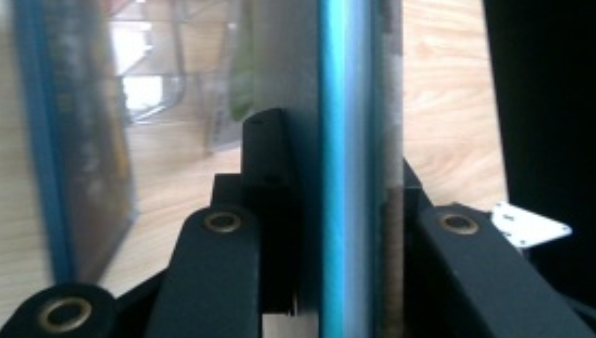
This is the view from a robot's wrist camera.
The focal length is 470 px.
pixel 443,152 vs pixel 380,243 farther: pixel 443,152
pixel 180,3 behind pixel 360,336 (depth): 402 millimeters
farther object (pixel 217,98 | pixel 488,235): pixel 217,98
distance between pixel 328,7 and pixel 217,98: 438 millimeters
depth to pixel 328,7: 63 millimeters
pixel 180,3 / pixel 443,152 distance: 460 millimeters
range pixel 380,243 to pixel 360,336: 13 millimeters
